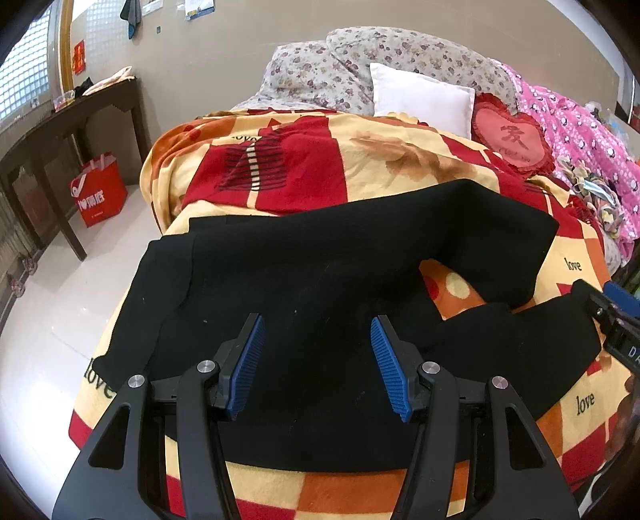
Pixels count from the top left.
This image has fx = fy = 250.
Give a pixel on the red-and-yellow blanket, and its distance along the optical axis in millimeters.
x=303, y=167, 324 millimetres
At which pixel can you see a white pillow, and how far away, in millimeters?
x=420, y=100, 640 millimetres
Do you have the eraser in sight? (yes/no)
no
